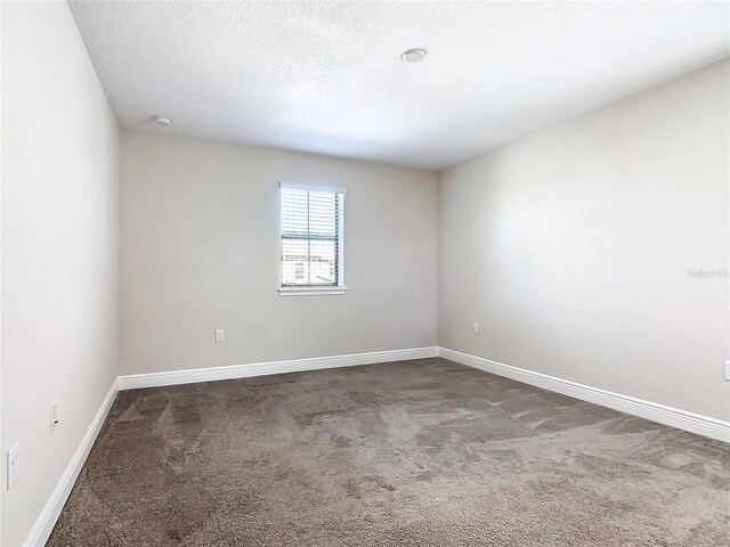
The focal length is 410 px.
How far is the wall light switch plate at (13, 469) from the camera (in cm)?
133.6
